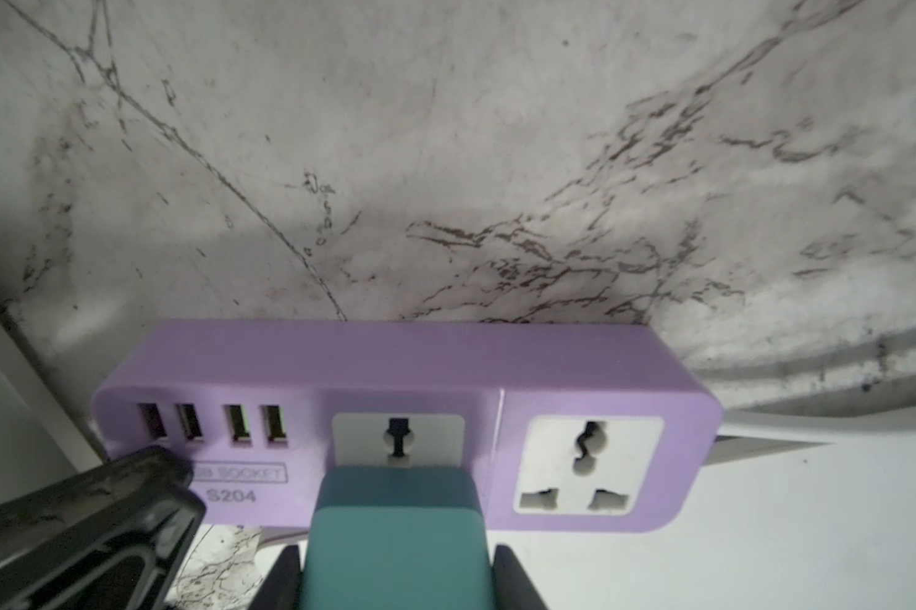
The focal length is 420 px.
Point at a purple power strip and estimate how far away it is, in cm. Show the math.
Location: (398, 363)
Endpoints: (95, 421), (718, 431)
Size in the image = √((718 − 95)² + (431 − 421)²) = 623 px
True size ≈ 15.7 cm
Depth = focal length × true size / size in the image = 420 × 15.7 / 623 = 10.6 cm
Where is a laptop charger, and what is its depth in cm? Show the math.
Location: (398, 589)
Endpoints: (301, 592), (493, 592)
Size in the image = 493 − 301 = 192 px
True size ≈ 3.7 cm
Depth = focal length × true size / size in the image = 420 × 3.7 / 192 = 8.1 cm
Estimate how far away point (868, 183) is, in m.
0.108
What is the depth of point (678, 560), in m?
0.160
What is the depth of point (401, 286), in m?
0.121
